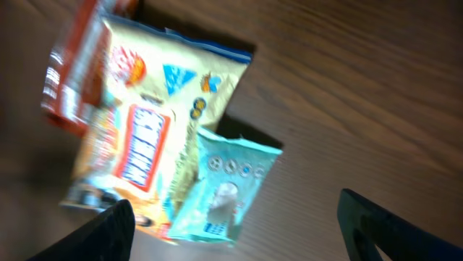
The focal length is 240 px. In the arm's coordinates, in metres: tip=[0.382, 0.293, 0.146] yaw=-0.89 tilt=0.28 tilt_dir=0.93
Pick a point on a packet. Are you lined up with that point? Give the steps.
Packet: at (236, 160)
Where the gripper would land: (239, 144)
Offset right in the picture ~ -0.002 m
Offset up in the picture ~ -0.014 m
Picture right, in the arm's axes = (cos(yaw), sin(yaw)) = (cos(-0.89), sin(-0.89)) = (0.629, -0.777)
Picture up, in the arm's axes = (-sin(yaw), cos(yaw)) = (0.777, 0.629)
Move = offset right * picture right + offset up * picture up = -0.002 * (0.629, -0.777) + (-0.014) * (0.777, 0.629) = (-0.012, -0.007) m
New position = tip + move = (0.382, 0.293) + (-0.012, -0.007) = (0.370, 0.286) m
Distance to move = sqrt((-0.012)**2 + (-0.007)**2) = 0.014 m
Lined up (within 0.02 m)? 0.014 < 0.02, so yes
